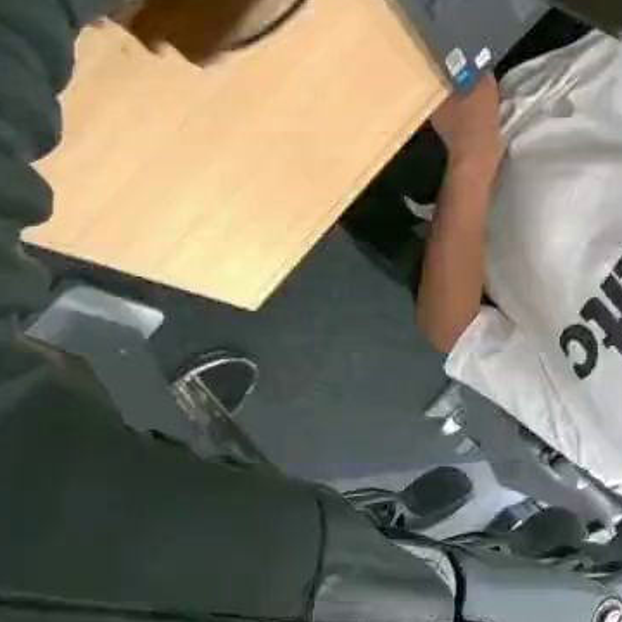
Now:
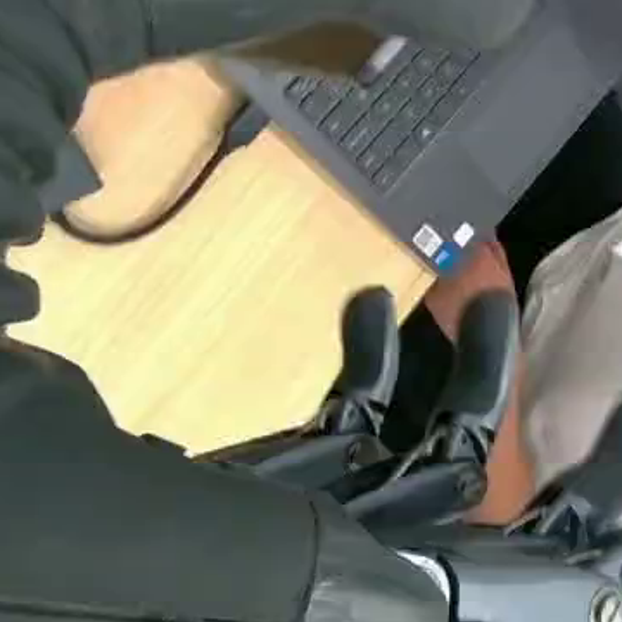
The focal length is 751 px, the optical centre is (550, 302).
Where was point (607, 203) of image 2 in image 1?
[573, 25]
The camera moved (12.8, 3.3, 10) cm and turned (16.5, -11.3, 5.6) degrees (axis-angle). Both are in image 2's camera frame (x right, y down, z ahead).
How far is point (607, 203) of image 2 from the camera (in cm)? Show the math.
Match in image 1: (573, 25)
Lens distortion: small
With the camera's turn undone = (573, 25) rotated by (-16.5, 11.3, -5.6) degrees = (703, 242)
Parallax in x = 703 − 607 = 96 px
Pixels from centre = 703 − 550 = 153 px
Depth = (focal length × move right − pixels from centre × move ahead) ÷ parallax = (751 × 12.8 − 153 × 10) ÷ 96 = (9612.8 − 1530) ÷ 96 = 8082.8 ÷ 96 = 84.2 cm
